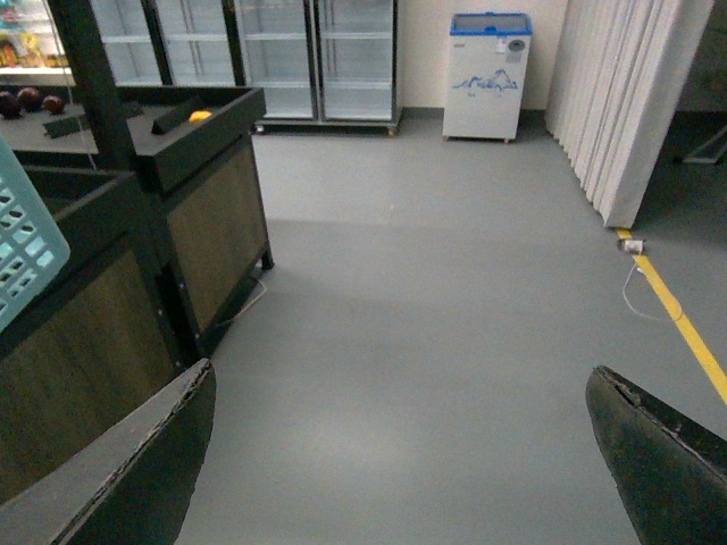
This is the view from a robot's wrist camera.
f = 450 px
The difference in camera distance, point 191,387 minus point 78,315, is -73 centimetres.
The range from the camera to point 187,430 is 8 centimetres.
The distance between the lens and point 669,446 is 8 centimetres.
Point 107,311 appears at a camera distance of 89 centimetres.
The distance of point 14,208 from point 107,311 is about 59 centimetres.
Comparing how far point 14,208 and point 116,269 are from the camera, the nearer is point 14,208.
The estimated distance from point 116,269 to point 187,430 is 94 centimetres.
